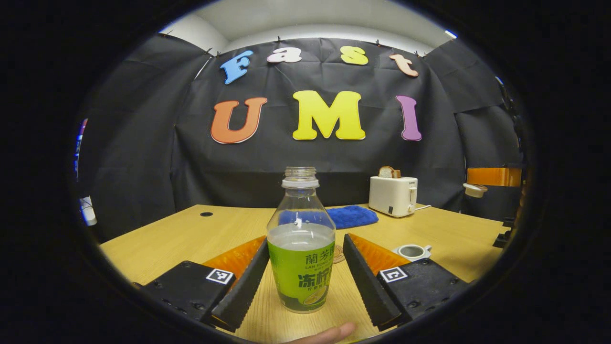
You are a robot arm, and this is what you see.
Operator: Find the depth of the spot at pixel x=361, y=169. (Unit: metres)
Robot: 0.658 m
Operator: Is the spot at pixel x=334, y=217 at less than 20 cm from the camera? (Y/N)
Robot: N
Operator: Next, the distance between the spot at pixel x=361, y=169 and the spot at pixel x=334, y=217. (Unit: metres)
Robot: 0.317 m
